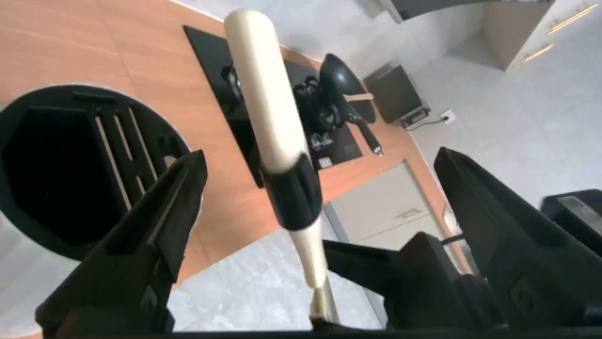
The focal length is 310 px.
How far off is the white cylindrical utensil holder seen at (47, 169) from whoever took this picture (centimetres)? roughly 17.2 cm
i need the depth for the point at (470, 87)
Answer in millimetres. roughly 2013 mm
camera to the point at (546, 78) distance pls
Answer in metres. roughly 1.830 m
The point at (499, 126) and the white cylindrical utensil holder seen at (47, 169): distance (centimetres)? roughly 234.6 cm
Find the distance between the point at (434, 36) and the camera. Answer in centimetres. roughly 167.0 cm
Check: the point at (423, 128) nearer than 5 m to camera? yes
